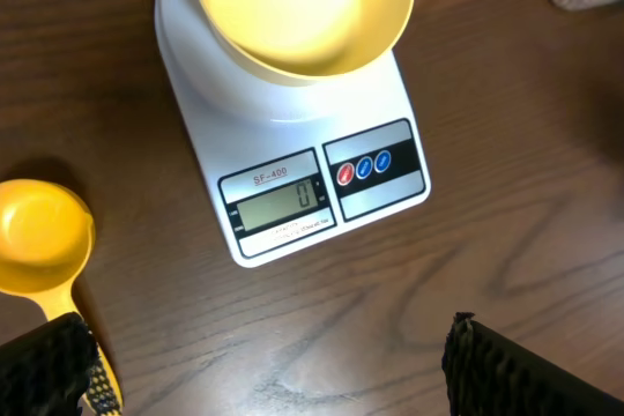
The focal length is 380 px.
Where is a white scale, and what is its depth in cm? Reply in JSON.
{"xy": [282, 138], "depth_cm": 24.3}
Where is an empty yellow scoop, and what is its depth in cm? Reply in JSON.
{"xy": [26, 235], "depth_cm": 22.5}
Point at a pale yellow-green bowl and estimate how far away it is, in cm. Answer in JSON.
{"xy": [304, 34], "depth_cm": 23.1}
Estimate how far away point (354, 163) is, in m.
0.256
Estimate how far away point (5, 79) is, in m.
0.233
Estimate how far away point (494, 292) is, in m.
0.297
